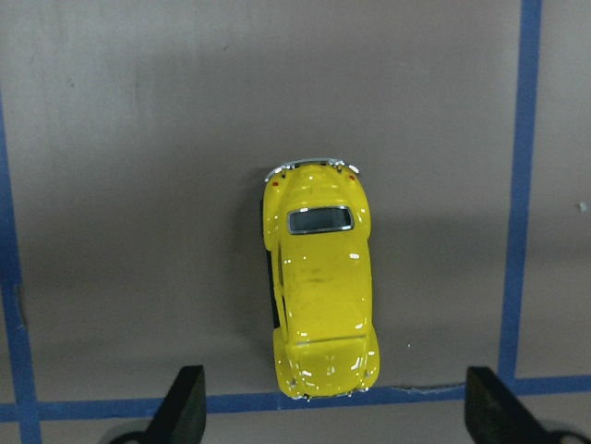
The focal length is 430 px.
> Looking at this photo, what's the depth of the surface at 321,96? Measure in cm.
About 19.2 cm
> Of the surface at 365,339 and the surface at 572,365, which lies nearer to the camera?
The surface at 365,339
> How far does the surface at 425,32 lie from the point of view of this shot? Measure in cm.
About 19.0 cm
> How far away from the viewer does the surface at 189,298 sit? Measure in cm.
About 20.4 cm
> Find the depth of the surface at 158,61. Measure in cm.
About 18.5 cm
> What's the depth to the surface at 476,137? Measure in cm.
About 20.0 cm
